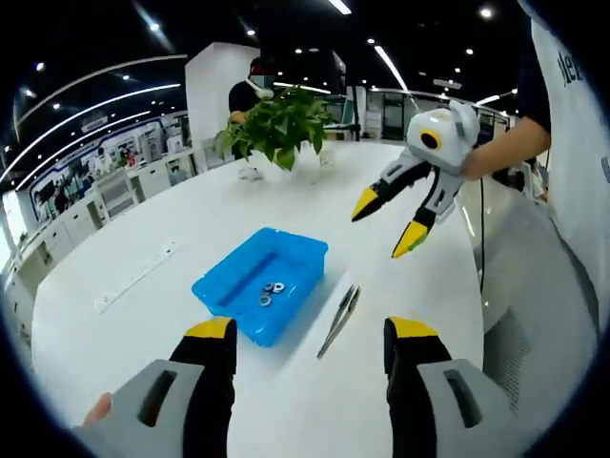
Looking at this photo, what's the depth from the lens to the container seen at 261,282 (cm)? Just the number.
29.3
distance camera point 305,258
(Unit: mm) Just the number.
316
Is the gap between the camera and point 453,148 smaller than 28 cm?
Yep.
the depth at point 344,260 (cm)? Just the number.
33.1
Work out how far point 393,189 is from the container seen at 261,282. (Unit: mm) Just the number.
228
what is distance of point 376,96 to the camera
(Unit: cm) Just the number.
511.9
